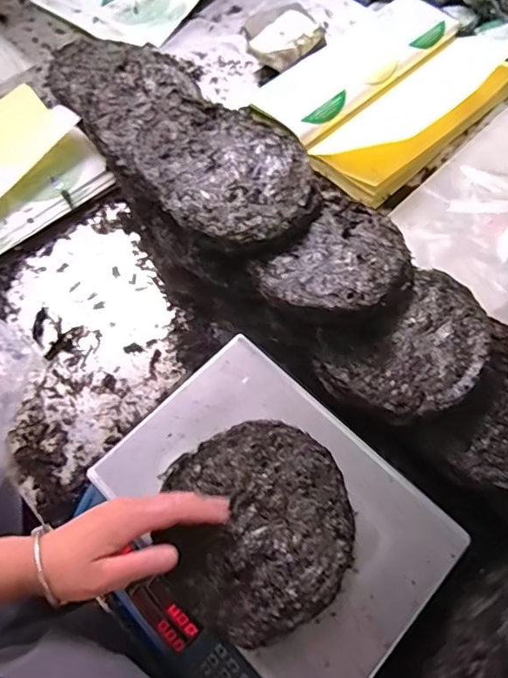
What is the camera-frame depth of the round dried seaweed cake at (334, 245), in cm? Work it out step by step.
Opposite edges: (362, 204), (279, 306)
Actual span parallel to the image plane ≈ 16.2 cm
Span in the image = √((362 - 279)² + (306 - 204)²) = 132 px
Focal length ≈ 500 px
Depth = focal length × actual span / span in the image = 500 × 16.2 / 132 = 61.4 cm
